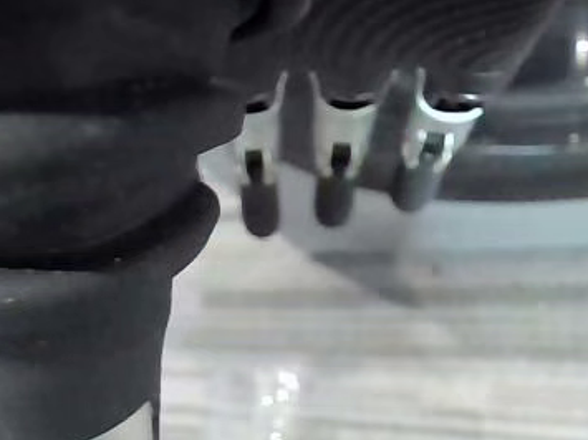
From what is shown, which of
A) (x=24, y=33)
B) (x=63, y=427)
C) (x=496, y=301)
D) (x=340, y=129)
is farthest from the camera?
(x=496, y=301)

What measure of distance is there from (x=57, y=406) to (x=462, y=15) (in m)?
0.104

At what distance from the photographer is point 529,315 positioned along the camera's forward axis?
0.540 m

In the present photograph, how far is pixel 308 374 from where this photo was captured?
2.035ft

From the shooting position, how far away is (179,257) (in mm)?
80

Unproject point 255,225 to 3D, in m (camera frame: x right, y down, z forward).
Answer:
(-0.014, 0.002, 0.180)

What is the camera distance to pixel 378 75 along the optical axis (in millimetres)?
120

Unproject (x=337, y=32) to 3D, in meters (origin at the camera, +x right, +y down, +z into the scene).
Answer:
(0.009, -0.040, 0.113)

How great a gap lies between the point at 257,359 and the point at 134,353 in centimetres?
59.1

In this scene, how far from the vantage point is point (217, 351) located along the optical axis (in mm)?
666

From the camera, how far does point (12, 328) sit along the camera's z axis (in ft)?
0.225

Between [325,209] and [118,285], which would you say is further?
[325,209]

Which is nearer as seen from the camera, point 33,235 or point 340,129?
point 33,235

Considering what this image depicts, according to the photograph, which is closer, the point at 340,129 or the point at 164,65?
the point at 164,65

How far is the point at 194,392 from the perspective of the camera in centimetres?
65.8

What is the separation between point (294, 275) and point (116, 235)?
571 millimetres

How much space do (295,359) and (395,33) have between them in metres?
0.563

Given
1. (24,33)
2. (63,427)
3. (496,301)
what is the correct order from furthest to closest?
(496,301), (63,427), (24,33)

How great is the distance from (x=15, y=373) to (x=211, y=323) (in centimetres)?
61.7

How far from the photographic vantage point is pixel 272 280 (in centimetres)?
66.2

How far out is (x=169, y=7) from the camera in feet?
0.217

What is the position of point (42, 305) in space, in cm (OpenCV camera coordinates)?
(-3.4, 1.2, 6.9)

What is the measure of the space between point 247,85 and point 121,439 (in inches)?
2.62
